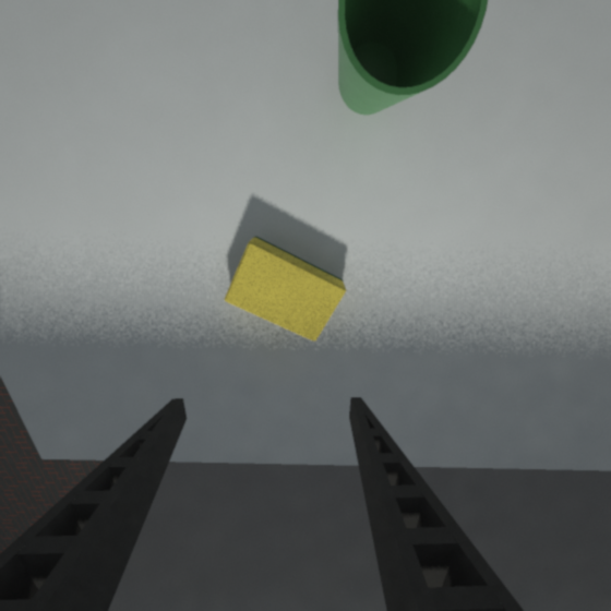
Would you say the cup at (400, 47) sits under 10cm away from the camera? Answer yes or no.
no
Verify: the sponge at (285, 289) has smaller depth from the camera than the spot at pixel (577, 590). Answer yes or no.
yes
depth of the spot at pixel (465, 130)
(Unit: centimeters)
22.8cm from the camera.
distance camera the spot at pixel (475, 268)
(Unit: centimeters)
About 27.4cm from the camera.
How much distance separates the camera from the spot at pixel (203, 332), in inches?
Approximately 11.9in.
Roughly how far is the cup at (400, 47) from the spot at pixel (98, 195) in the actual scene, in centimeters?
Roughly 26.8cm.
